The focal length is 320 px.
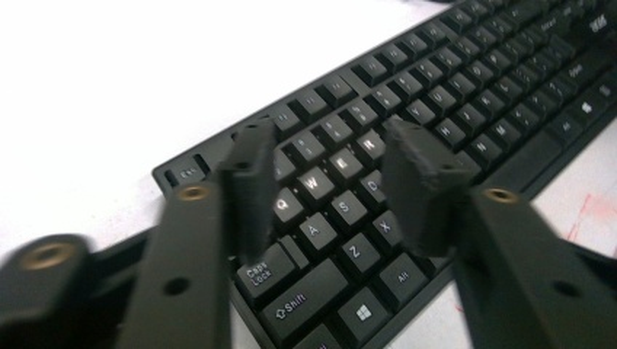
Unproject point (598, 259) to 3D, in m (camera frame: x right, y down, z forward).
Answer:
(0.060, 0.018, 0.065)

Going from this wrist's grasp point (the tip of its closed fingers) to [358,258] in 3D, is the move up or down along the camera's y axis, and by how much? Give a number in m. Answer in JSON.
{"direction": "down", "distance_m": 0.042}

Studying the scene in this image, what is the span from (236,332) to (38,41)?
227mm

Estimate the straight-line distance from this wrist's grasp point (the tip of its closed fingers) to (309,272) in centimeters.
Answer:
5.6

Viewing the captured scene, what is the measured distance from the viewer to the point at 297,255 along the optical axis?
5.44 inches

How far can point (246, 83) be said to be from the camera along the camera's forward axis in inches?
8.09

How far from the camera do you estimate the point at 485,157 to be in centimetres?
16.9

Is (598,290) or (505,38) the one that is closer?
(598,290)

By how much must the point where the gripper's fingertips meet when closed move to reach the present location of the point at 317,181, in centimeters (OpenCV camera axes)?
(0.0, 0.8, 4.6)

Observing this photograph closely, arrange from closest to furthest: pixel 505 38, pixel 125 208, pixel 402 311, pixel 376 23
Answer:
pixel 402 311 < pixel 125 208 < pixel 505 38 < pixel 376 23

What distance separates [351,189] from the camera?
0.518 ft

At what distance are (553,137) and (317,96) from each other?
138 mm

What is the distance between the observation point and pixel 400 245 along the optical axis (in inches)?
5.77

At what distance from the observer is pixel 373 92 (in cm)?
18.2

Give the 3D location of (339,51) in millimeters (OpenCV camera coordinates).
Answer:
(22, -88, 226)

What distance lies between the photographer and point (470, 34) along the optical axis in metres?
0.212

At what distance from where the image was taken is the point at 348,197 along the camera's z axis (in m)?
0.151

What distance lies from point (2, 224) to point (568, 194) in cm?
30.6

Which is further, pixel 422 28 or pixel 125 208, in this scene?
pixel 422 28

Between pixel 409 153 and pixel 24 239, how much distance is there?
0.181m

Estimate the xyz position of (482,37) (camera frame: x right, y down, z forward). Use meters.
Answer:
(0.117, -0.092, 0.211)

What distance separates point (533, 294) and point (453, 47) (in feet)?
0.635

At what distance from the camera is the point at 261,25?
0.233m

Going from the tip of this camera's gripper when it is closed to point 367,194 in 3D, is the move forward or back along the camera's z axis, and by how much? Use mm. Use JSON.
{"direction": "forward", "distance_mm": 46}

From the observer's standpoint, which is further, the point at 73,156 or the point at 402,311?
the point at 73,156

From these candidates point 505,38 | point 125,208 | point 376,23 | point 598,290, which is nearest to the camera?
point 598,290

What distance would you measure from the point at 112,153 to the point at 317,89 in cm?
12.1
